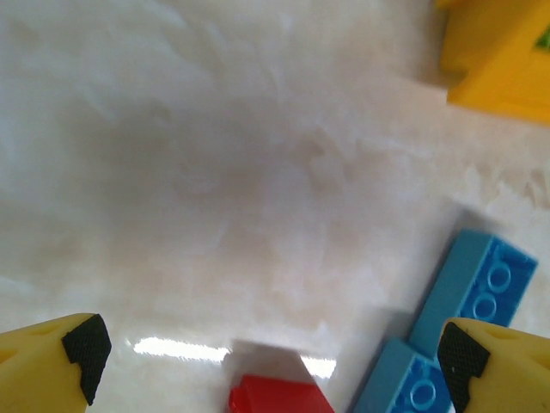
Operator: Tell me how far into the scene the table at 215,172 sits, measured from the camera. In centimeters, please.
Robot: 14.5 centimeters
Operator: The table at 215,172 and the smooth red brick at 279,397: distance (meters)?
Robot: 0.100 meters
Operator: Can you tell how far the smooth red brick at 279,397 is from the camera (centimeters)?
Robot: 14.4 centimeters
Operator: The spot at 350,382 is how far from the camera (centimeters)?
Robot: 16.7 centimeters
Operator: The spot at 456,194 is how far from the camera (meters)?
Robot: 0.174 meters
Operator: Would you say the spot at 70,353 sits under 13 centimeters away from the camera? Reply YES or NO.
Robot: YES
